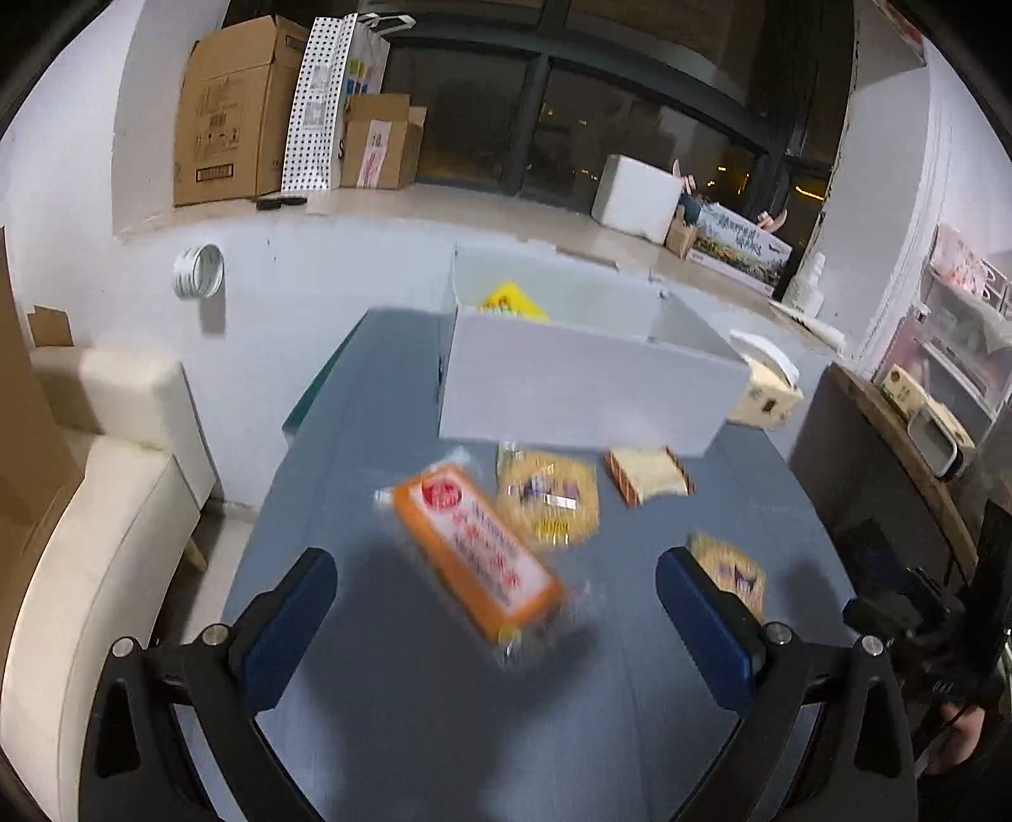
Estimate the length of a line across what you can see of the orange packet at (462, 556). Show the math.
Real size ≈ 5.6 cm
Endpoints: (437, 578), (504, 521)
Apparent size = √((504 - 437)² + (578 - 521)²) = 88 px
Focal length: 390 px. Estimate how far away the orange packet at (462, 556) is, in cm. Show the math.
Depth = focal length · real size / apparent size = 390 · 5.6 / 88 = 24.8 cm
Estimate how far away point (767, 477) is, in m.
0.391
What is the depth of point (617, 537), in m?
0.284
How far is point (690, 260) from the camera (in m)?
0.737
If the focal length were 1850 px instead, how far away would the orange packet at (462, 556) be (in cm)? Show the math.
Depth = focal length · real size / apparent size = 1850 · 5.6 / 88 = 117.7 cm
